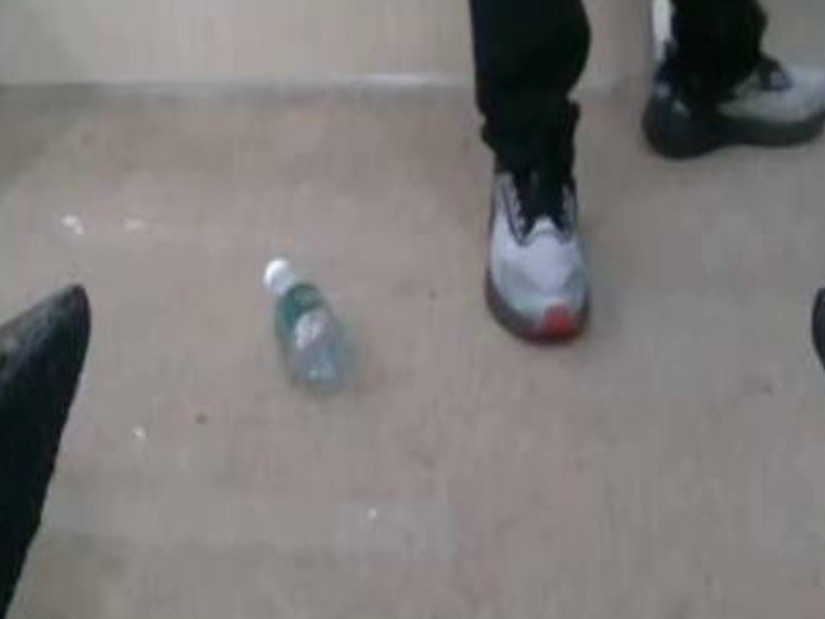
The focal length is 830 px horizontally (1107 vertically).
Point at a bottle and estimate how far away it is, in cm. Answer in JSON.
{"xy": [310, 338], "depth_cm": 84.6}
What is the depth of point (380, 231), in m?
1.075
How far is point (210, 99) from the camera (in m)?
1.467
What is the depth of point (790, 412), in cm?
77.3
